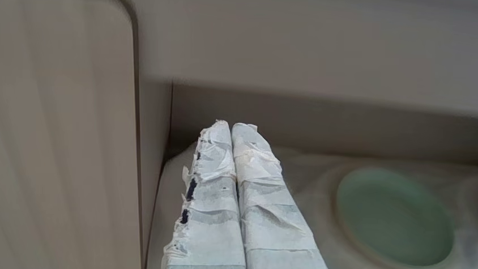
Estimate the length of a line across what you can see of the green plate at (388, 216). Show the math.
True size ≈ 19.3 cm
Endpoints: (336, 198), (453, 239)
Size in the image = √((453 − 336)² + (239 − 198)²) = 124 px
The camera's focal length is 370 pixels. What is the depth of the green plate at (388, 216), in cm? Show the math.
Distance = focal length × true size ÷ size in the image = 370 × 19.3 ÷ 124 = 57.6 cm
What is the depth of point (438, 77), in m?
0.266
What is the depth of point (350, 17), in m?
0.233
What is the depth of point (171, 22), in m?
0.243
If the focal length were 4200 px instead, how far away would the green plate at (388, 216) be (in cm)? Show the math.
Distance = focal length × true size ÷ size in the image = 4200 × 19.3 ÷ 124 = 653.7 cm
